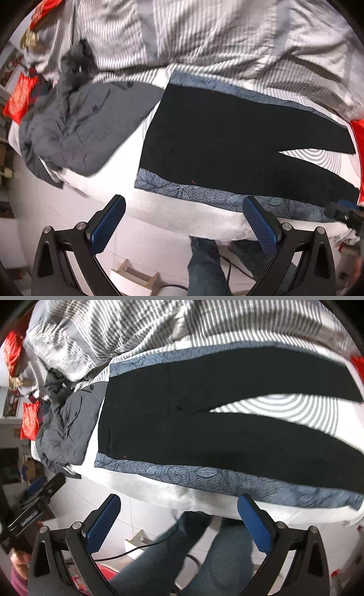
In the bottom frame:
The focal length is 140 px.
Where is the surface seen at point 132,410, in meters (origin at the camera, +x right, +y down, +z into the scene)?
(-0.115, -0.102, 0.309)

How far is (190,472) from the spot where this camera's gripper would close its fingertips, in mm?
144

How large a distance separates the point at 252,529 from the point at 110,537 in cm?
166.5

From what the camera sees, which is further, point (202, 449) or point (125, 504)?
point (125, 504)

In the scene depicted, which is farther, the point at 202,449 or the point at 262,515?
the point at 202,449

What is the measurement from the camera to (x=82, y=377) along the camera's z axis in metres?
0.412

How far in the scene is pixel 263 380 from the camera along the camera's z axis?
221 millimetres

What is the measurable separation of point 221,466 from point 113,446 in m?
0.267

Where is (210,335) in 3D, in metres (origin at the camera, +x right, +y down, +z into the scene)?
(0.076, -0.312, 0.268)

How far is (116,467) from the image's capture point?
12.99 inches

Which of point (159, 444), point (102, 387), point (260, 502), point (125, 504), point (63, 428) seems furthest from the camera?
point (125, 504)

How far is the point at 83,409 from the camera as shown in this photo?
432 mm

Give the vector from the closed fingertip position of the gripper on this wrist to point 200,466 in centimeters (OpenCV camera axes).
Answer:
(3.5, -1.0, 13.3)

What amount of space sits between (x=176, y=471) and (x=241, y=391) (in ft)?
0.684

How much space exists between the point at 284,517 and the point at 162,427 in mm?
313

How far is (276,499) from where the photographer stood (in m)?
0.198

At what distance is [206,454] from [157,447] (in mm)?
103

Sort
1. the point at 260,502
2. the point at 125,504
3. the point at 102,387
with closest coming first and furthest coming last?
the point at 260,502
the point at 102,387
the point at 125,504

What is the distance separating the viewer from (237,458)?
0.759 ft

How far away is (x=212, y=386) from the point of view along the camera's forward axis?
0.265 meters

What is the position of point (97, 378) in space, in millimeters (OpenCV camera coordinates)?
(-325, -290, 415)

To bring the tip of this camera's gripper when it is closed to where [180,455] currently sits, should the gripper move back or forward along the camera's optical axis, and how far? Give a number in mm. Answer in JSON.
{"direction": "forward", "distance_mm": 143}

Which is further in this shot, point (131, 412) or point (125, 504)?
point (125, 504)

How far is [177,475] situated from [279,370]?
316 mm

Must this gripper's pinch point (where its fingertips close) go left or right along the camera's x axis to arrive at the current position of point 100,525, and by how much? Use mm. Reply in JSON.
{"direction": "left", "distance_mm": 54}

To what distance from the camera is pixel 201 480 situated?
26.6 cm

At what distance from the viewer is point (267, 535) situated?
0.062 metres
